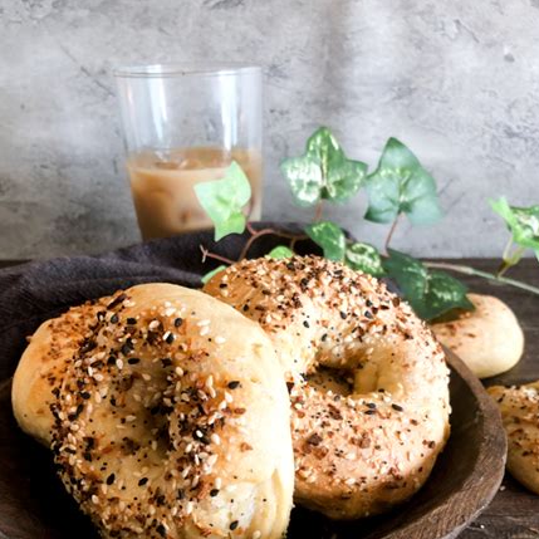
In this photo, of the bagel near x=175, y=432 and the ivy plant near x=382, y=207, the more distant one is the ivy plant.
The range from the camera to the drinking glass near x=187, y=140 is 63 cm.
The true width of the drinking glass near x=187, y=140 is 8 cm.
